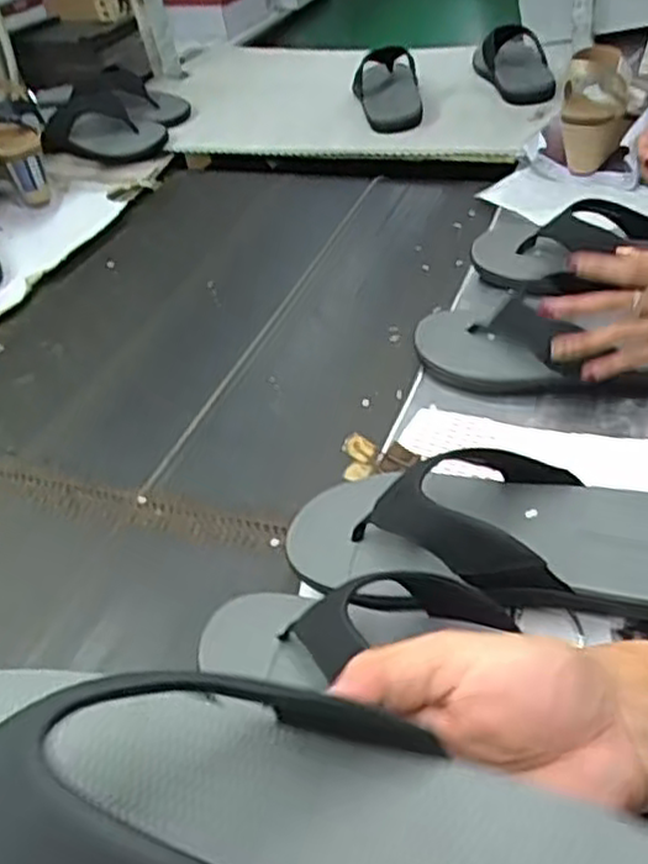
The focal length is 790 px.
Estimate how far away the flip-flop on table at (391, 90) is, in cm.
125.5
